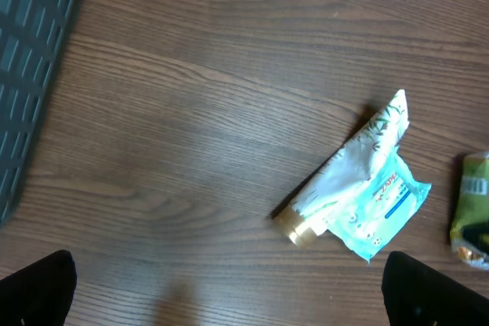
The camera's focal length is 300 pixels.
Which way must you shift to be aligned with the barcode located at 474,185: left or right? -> right
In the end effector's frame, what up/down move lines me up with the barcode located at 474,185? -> 4.3 inches down
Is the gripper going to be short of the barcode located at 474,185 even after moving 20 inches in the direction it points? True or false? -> false
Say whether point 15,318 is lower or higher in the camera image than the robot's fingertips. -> lower
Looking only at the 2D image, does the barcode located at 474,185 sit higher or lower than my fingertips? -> higher
